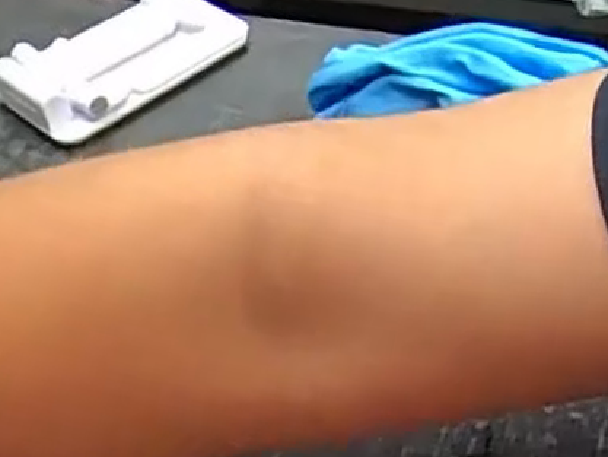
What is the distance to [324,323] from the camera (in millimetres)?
258

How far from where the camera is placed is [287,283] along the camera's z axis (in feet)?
0.841

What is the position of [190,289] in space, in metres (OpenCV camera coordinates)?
(-0.027, 0.015, 0.261)

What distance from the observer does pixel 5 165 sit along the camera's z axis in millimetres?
480

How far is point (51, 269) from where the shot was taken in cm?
26.6

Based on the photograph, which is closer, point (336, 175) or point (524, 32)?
point (336, 175)

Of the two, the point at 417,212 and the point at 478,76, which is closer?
the point at 417,212

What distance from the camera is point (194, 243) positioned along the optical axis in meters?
0.260

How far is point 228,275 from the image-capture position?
25.9cm

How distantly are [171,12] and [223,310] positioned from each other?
0.282 meters

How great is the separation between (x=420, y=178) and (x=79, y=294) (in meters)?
0.090

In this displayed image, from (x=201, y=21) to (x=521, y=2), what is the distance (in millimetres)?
162

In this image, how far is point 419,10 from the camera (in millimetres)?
549

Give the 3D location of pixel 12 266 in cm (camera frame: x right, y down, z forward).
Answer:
(-7.1, 0.9, 26.8)

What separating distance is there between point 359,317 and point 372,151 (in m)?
0.041

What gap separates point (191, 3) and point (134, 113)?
69 millimetres

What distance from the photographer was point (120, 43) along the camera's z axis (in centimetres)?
50.1

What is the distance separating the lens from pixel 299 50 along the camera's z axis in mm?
511

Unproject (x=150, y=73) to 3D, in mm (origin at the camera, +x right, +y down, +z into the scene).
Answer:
(-71, -73, 490)

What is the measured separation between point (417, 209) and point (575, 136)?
4.2 centimetres

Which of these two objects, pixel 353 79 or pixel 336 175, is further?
pixel 353 79
